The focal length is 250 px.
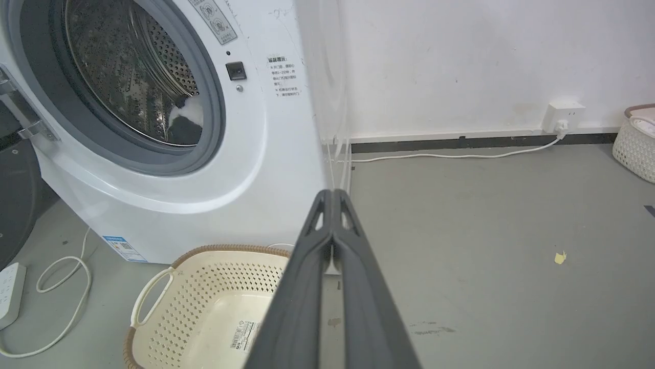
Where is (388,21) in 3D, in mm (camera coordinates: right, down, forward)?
(176, -445, 692)

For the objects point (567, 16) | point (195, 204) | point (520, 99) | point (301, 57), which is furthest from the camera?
point (520, 99)

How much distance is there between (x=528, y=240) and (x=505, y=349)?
0.932ft

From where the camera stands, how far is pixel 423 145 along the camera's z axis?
898 millimetres

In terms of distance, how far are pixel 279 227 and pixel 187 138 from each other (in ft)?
0.999

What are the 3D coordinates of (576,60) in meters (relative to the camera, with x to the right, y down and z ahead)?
(0.733, -0.348, 0.688)

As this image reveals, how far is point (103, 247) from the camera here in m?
0.776

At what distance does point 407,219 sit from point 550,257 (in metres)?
0.333

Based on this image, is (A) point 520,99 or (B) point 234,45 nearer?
(B) point 234,45

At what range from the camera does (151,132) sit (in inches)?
21.30

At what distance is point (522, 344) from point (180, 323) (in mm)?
661

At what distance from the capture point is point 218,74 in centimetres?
32.8

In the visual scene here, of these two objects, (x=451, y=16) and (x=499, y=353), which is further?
(x=451, y=16)

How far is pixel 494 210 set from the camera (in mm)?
679

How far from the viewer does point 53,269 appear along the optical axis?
28.36 inches

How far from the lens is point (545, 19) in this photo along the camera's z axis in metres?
0.641

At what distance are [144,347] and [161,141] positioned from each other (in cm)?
39.0

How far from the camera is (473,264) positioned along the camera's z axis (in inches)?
22.54

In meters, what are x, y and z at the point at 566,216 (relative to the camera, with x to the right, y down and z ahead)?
(0.634, 0.096, 0.631)

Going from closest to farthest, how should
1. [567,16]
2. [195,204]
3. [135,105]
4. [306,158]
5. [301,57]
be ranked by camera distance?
[301,57] < [306,158] < [195,204] < [135,105] < [567,16]

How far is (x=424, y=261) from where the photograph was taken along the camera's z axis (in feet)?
1.958

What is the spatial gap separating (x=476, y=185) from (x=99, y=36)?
998 mm
